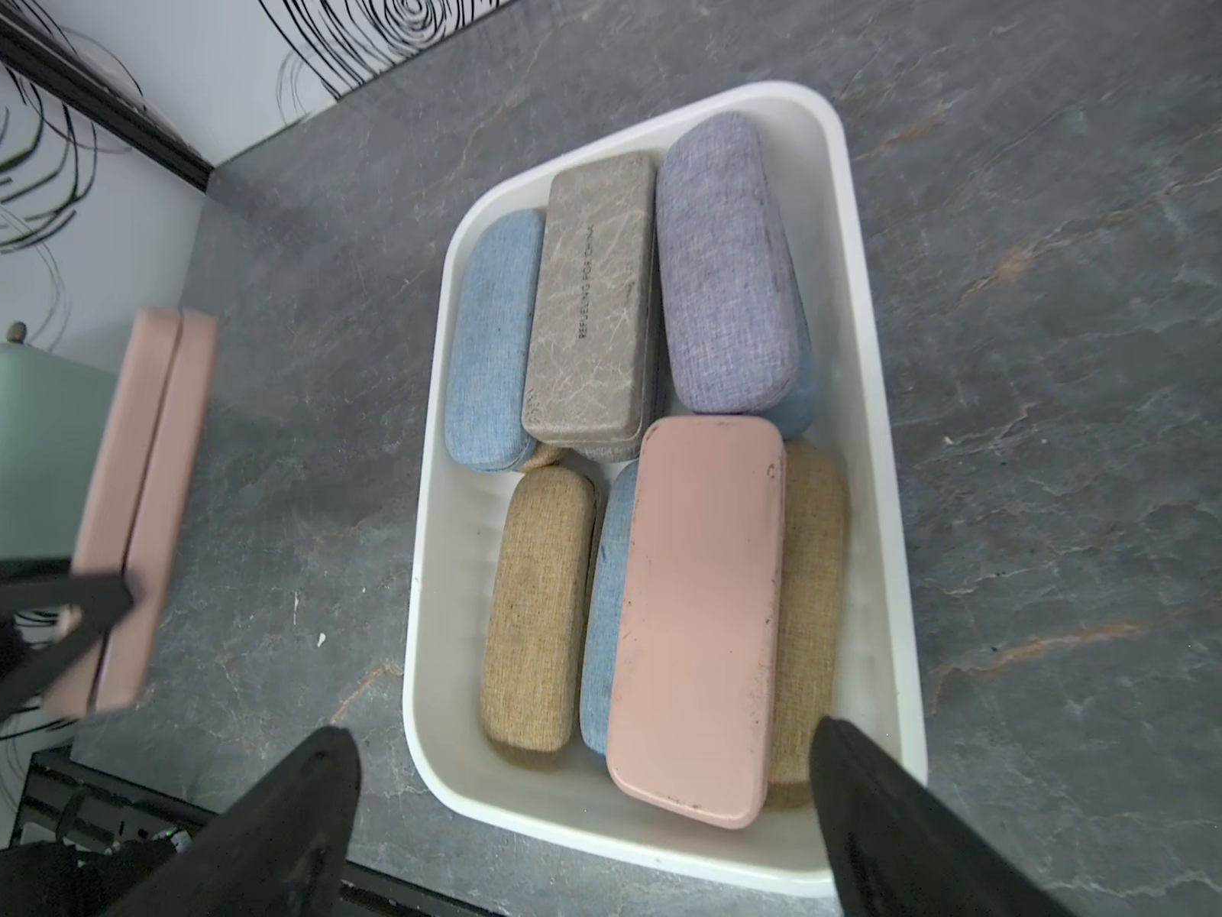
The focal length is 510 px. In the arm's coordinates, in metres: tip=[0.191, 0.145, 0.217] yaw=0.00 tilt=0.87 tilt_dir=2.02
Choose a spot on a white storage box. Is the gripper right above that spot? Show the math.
White storage box: pixel (565, 804)
Where the gripper would land: (740, 683)
Offset right in the image ≈ -0.092 m
Offset up in the image ≈ -0.058 m
Image right, in the arm's axes = (cos(yaw), sin(yaw)) = (cos(0.00), sin(0.00)) = (1.000, 0.000)
Image up, in the arm's axes = (-sin(yaw), cos(yaw)) = (0.000, 1.000)
Move = offset right × image right + offset up × image up = -0.092 × (1.000, 0.000) + (-0.058) × (0.000, 1.000) = (-0.092, -0.058) m
New position = tip + move = (0.191, 0.145) + (-0.092, -0.058) = (0.099, 0.087) m
Distance to move = √((-0.092)² + (-0.058)²) = 0.109 m
Lined up (within 0.02 m)? 0.109 ≥ 0.02, so no
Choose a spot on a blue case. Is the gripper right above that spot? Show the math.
Blue case: pixel (489, 441)
Where the gripper would land: (740, 683)
Offset right in the image ≈ -0.132 m
Offset up in the image ≈ 0.116 m
Image right, in the arm's axes = (cos(yaw), sin(yaw)) = (cos(0.00), sin(0.00)) = (1.000, 0.000)
Image up, in the arm's axes = (-sin(yaw), cos(yaw)) = (0.000, 1.000)
Move = offset right × image right + offset up × image up = -0.132 × (1.000, 0.000) + 0.116 × (0.000, 1.000) = (-0.132, 0.116) m
New position = tip + move = (0.191, 0.145) + (-0.132, 0.116) = (0.059, 0.261) m
Distance to move = √((-0.132)² + 0.116²) = 0.176 m
Lined up (within 0.02 m)? 0.176 ≥ 0.02, so no
